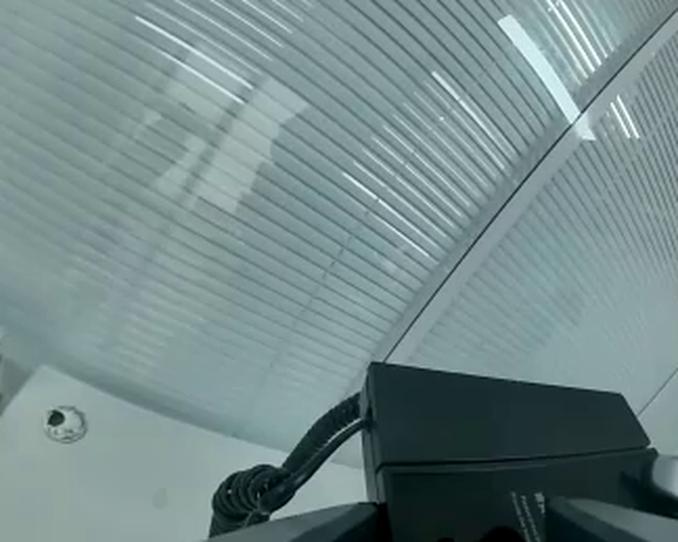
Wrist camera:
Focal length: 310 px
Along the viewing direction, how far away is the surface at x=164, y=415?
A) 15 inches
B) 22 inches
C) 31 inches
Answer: B) 22 inches
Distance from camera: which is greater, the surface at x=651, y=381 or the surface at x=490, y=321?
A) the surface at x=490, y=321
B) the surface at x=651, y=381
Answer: B) the surface at x=651, y=381
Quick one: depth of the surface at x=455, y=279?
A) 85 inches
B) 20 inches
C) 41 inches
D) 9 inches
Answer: B) 20 inches
